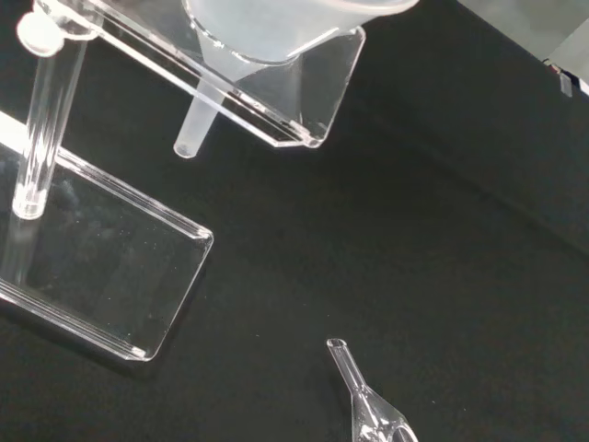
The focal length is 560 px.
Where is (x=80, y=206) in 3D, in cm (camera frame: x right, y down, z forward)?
(-12.8, -0.9, 33.4)

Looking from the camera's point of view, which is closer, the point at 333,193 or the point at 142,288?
the point at 142,288

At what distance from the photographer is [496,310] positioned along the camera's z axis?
0.469 metres

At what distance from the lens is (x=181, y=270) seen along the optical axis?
0.345 metres

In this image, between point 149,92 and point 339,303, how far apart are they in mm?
203

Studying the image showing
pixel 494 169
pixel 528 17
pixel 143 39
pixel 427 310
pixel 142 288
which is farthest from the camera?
pixel 528 17

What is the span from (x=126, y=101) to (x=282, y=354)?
0.665 ft

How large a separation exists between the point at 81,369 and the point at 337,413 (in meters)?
0.153

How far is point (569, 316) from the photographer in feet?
1.685

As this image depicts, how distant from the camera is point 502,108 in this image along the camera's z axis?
65.7 centimetres

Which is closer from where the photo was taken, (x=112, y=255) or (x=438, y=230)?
(x=112, y=255)

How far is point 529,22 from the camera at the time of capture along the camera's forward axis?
45.41 inches

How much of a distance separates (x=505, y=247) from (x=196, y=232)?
30.1cm

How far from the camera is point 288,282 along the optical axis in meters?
0.380

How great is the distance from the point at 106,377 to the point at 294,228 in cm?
16.8

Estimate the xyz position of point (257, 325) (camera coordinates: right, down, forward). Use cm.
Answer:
(-2.5, 6.5, 35.1)

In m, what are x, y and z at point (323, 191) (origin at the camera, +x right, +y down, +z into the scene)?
(0.021, -0.024, 0.441)

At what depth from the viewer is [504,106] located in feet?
2.171

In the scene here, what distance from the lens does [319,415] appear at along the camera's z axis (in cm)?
34.1

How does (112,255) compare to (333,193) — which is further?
(333,193)

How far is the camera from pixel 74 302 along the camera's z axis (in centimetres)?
30.4

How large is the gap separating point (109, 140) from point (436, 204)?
0.932 ft

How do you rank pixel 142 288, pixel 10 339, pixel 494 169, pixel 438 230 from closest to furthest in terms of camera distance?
pixel 10 339 < pixel 142 288 < pixel 438 230 < pixel 494 169
